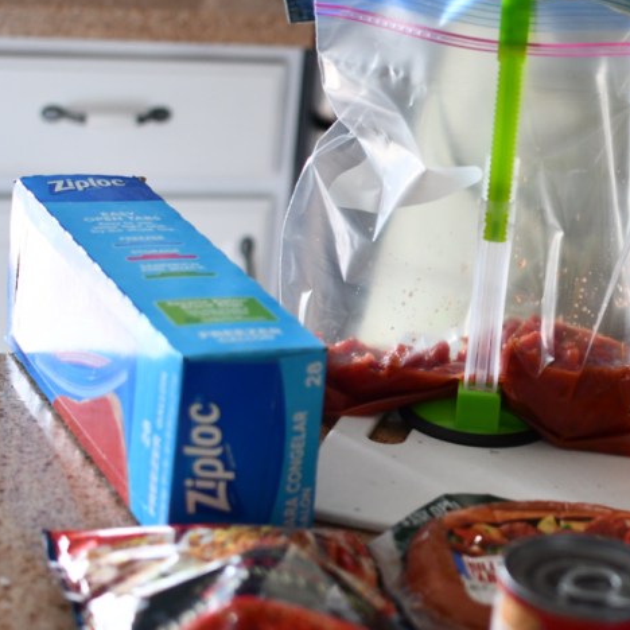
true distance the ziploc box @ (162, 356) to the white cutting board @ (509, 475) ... 0.27 m.
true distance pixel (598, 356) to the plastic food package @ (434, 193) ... 0.15 m.
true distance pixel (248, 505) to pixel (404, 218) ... 0.25 m.
